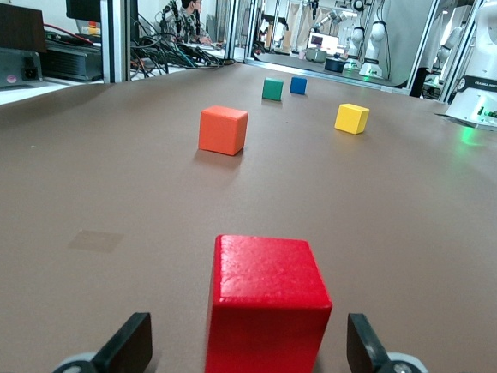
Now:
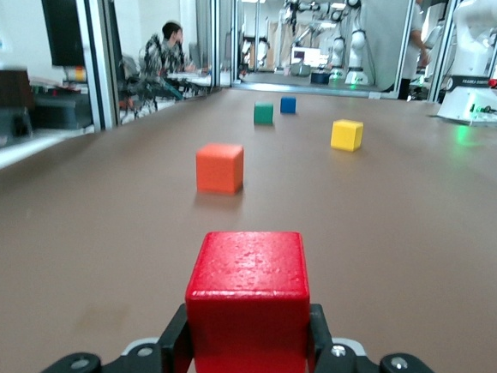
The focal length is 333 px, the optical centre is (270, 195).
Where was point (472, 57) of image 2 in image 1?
[488, 59]
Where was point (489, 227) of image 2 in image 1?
[475, 216]
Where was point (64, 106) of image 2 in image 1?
[76, 54]
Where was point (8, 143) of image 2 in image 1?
[17, 83]
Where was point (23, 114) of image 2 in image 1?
[34, 55]
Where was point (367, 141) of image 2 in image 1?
[371, 128]
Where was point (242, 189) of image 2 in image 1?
[241, 152]
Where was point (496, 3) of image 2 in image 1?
out of view
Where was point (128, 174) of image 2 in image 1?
[133, 126]
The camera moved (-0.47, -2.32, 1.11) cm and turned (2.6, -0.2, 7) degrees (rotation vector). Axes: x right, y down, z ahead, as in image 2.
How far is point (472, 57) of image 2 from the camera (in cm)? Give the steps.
Same point in image 1: (488, 59)
Lens distortion: small
Without the rotation = (488, 59) rotated by (-2.6, 0.2, -7) degrees = (469, 51)
Shift in y = 51 - 57 = -6 px, too small to triangulate
Estimated depth ~ 105.0 cm
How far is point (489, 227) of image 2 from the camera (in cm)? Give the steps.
Same point in image 1: (475, 216)
Lens distortion: small
Without the rotation = (475, 216) rotated by (-2.6, 0.2, -7) degrees = (479, 206)
Shift in y = 206 - 227 = -21 px
Pixels from centre = 206 - 195 = 11 px
Depth = (focal length * move down - pixels from centre * move ahead) / shift = (333 * (-2.32) - 11 * 1.11) / (-21) = (-772.56 - 12.21) / (-21) = -784.77 / (-21) = 37.4 cm
